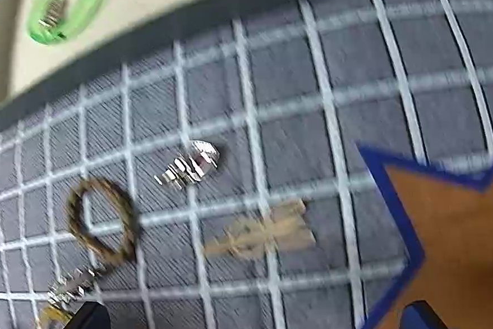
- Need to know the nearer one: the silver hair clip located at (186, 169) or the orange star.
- the orange star
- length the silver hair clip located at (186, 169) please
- ~3.0 centimeters
